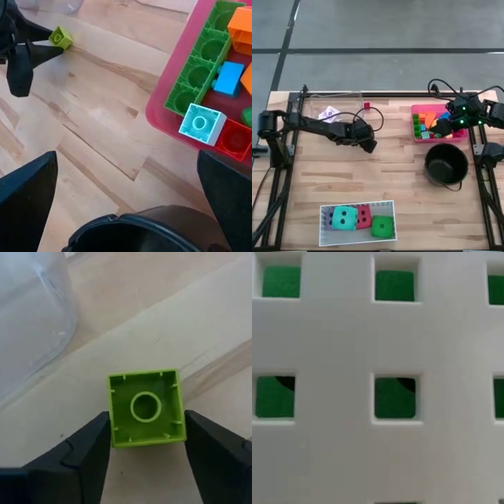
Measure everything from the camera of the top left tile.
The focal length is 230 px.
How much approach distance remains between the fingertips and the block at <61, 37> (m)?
0.33 metres.
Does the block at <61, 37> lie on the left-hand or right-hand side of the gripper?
Left.
